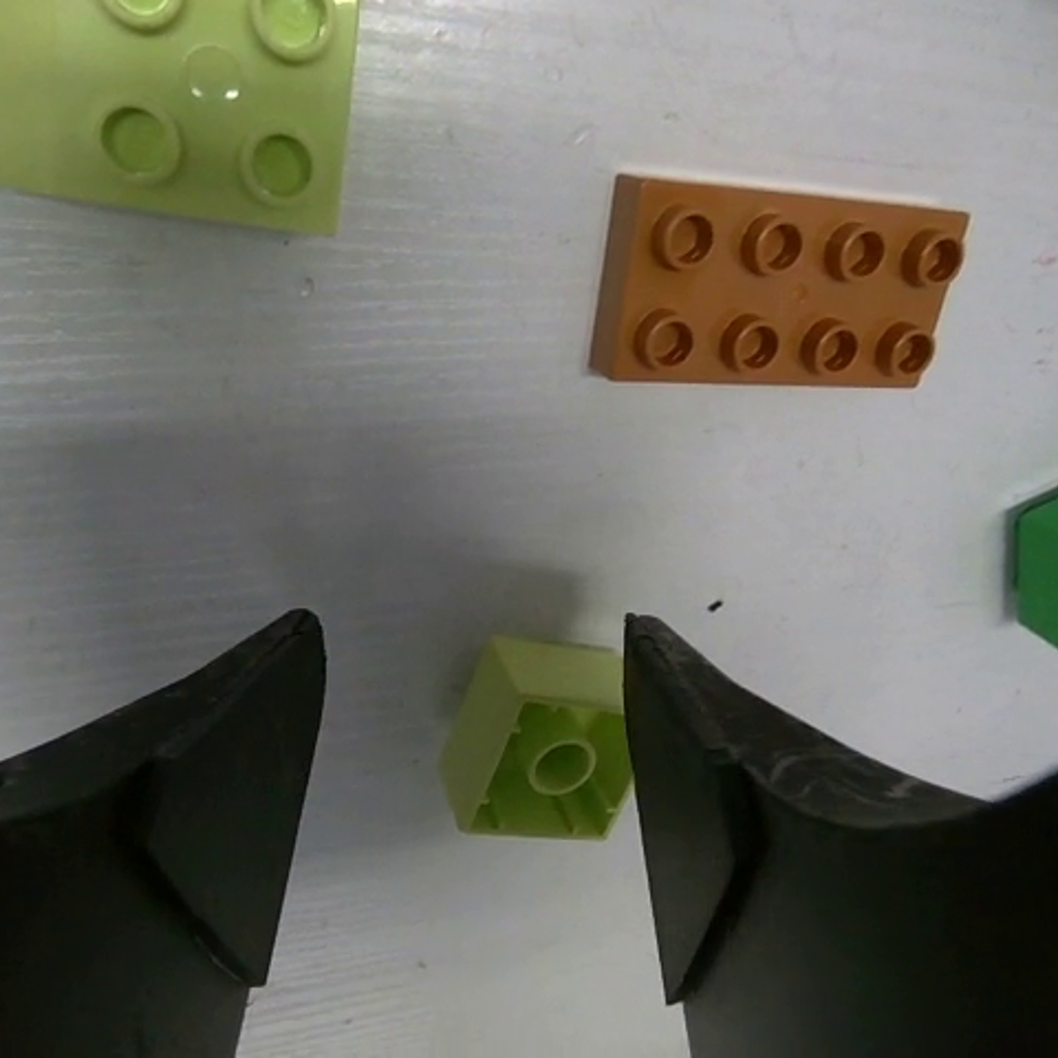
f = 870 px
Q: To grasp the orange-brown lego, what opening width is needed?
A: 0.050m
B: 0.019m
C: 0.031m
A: C
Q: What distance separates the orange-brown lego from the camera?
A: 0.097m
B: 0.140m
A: B
